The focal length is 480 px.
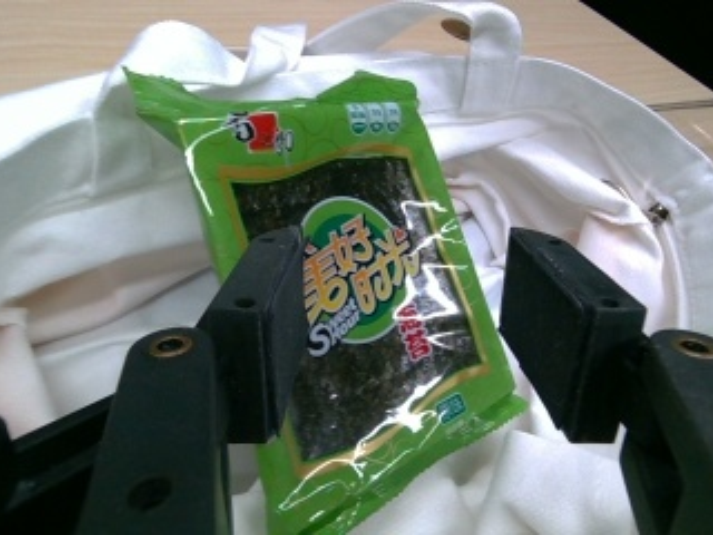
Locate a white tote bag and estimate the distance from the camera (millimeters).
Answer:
(47, 190), 144 millimeters

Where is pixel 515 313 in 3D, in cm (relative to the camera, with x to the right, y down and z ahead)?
(3.5, 1.0, 10.5)

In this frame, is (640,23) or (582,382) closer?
(582,382)

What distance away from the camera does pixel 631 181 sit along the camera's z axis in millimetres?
225

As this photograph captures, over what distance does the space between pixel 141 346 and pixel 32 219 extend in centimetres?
9.9

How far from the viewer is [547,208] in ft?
0.804

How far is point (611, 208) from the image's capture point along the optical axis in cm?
21.5

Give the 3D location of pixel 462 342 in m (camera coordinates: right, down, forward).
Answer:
(0.040, 0.028, 0.179)

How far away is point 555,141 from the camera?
242 millimetres

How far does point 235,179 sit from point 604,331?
0.333 ft

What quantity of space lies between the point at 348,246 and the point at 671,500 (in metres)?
0.116

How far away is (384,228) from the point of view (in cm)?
17.3

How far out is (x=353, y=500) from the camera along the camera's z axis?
14.7 cm

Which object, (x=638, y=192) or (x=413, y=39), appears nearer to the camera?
(x=638, y=192)

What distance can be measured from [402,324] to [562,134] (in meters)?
0.143

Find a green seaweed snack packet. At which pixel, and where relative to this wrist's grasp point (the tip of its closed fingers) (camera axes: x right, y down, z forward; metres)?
(359, 268), offset (-0.013, -0.006, 0.052)

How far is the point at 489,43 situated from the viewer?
0.215m

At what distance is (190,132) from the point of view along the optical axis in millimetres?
131

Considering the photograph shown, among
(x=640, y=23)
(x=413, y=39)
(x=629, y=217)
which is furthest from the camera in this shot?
(x=640, y=23)
